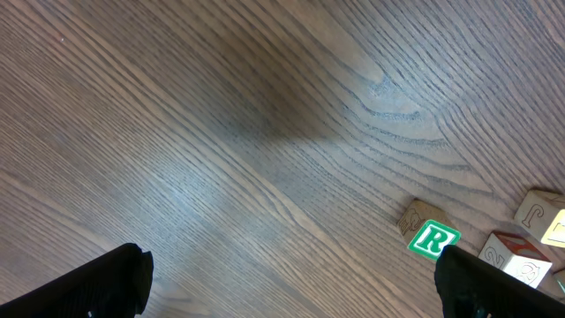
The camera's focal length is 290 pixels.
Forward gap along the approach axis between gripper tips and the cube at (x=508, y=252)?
9.7 cm
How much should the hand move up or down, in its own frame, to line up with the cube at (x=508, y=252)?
9.1 cm down
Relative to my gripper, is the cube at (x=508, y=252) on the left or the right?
right
